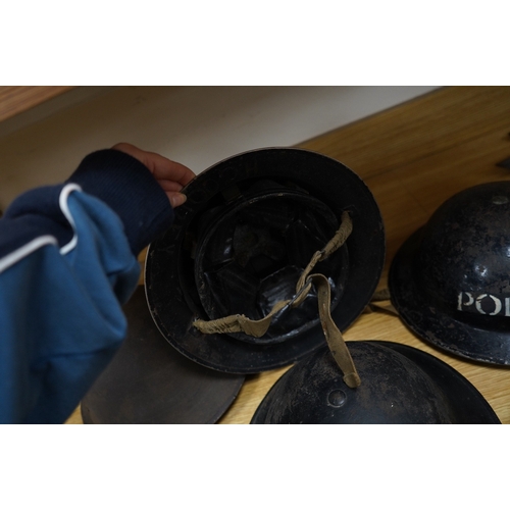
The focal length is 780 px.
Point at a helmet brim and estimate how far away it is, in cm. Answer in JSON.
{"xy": [222, 179], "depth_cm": 89.1}
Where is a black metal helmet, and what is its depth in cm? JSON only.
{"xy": [377, 390], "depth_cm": 87.0}
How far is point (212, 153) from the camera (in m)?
1.212
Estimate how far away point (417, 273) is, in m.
1.040
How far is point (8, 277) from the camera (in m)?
0.625
